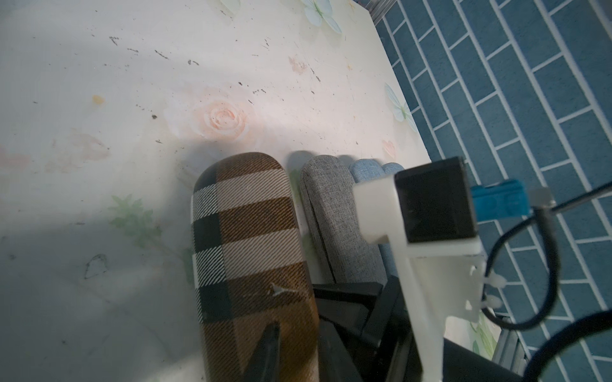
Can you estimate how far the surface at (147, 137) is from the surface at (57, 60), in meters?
0.065
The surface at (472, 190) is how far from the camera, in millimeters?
91
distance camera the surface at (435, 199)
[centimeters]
8.4
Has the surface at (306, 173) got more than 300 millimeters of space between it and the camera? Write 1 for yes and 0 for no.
0
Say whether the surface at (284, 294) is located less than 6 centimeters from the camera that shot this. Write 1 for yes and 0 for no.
0
